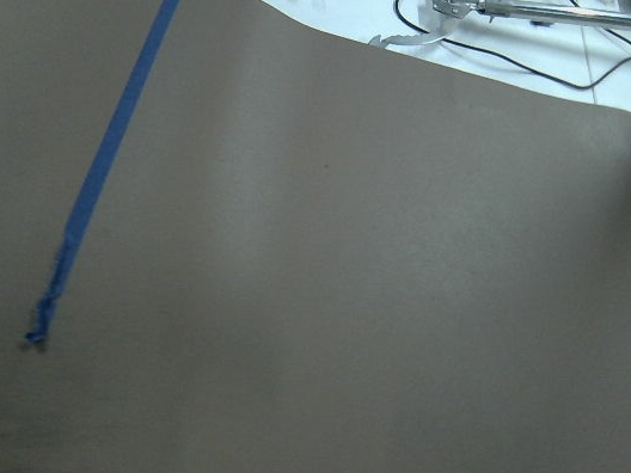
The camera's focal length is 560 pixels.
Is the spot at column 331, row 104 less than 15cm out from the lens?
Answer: No
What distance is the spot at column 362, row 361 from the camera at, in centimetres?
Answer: ~27.7cm
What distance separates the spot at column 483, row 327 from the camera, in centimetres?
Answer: ~30.1cm
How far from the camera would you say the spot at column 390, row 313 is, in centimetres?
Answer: ~29.3cm
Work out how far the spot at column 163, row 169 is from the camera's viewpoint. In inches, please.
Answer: ~12.1in
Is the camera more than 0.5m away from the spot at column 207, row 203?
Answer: No
